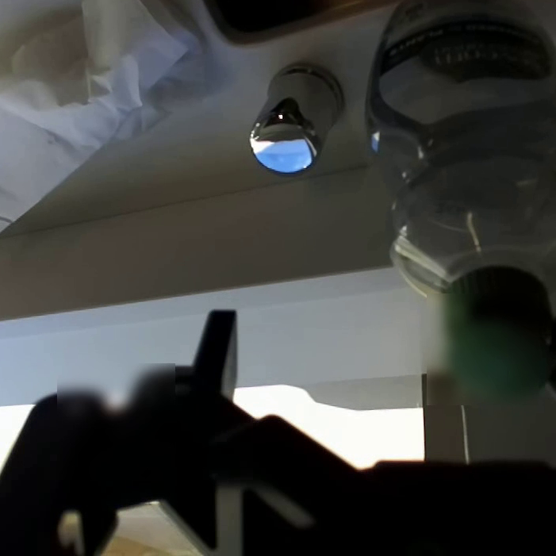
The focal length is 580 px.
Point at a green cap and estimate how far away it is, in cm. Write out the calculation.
Pixel: (498, 316)
Edge pixels: (497, 267), (499, 399)
Size in pixels = √((499 − 497)² + (399 − 267)²) = 132 px
Real size ≈ 3.7 cm
Depth = focal length × real size / size in pixels = 580 × 3.7 / 132 = 16.3 cm
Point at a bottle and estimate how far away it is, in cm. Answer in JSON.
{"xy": [473, 114], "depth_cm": 20.7}
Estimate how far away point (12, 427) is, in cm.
53.6
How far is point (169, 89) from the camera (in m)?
0.344
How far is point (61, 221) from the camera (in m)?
0.461
